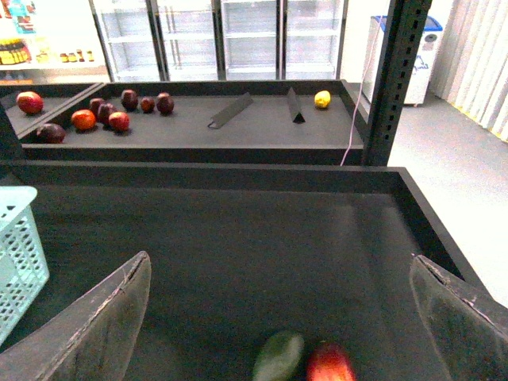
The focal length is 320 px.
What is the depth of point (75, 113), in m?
1.246
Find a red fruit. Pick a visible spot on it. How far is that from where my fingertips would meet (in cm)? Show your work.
Where the fingertips would meet: pixel (279, 265), depth ≈ 10.0 cm
Red fruit: pixel (329, 363), depth ≈ 41.9 cm
Forward = object depth − fingertip depth = 41.9 − 10.0 = 31.9 cm
Right of the fingertips ≈ 9.2 cm
Down from the fingertips ≈ 20.3 cm
Straight-line distance = √(forward² + right² + down²) = √(31.9² + 9.2² + 20.3²) = 38.9 cm
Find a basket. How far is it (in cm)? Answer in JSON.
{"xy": [24, 267], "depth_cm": 51.9}
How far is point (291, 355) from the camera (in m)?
0.443
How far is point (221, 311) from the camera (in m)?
0.546
